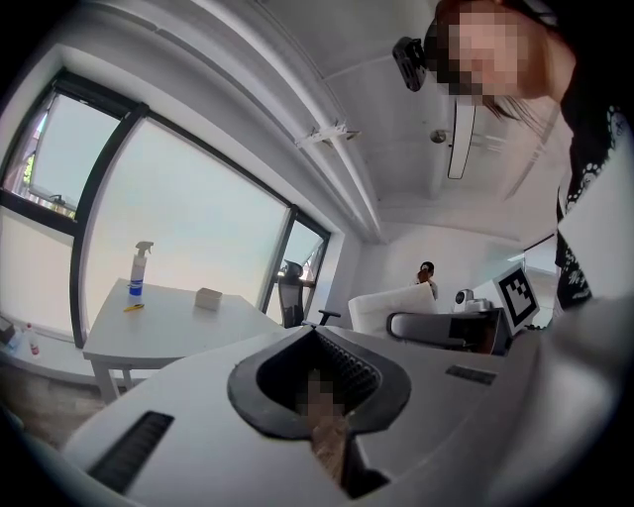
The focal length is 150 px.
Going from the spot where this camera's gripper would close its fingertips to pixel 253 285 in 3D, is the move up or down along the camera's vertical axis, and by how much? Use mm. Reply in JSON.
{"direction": "down", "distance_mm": 286}

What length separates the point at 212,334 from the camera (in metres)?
0.448

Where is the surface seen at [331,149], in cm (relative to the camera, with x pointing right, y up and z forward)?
(12.9, 85.7, 106.5)

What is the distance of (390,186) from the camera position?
287.0 centimetres

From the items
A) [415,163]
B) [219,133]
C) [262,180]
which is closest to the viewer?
[219,133]

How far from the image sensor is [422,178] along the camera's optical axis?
7.532 feet

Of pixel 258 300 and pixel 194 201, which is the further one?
pixel 258 300

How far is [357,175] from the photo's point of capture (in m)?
1.174

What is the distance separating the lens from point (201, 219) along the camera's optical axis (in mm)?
1005

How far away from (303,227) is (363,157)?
67.65 inches

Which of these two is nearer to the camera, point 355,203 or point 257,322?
point 257,322

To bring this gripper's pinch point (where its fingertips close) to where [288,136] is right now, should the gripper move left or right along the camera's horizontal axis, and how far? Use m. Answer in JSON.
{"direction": "left", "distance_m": 0.210}

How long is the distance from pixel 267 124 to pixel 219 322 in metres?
1.281

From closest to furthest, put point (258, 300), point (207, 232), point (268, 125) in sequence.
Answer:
point (268, 125)
point (207, 232)
point (258, 300)

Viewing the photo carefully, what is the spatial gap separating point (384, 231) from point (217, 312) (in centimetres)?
243.9

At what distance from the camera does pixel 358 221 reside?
214.2 cm

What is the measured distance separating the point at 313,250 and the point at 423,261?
2.011 m

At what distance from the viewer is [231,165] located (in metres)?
1.033

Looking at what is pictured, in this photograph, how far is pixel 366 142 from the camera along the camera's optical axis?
1.994m

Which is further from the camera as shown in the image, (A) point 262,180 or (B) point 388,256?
(B) point 388,256

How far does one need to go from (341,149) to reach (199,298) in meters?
1.263

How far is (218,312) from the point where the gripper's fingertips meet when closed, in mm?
759

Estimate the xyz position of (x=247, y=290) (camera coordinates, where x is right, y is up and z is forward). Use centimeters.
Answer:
(-71.7, -38.4, 146.6)

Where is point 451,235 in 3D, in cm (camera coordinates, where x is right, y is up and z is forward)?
(252.4, 35.4, 220.7)

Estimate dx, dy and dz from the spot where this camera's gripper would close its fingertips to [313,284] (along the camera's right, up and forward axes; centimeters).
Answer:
(-3.8, -42.0, 216.5)

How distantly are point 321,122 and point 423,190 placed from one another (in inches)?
115.52

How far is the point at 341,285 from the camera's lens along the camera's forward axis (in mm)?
2458
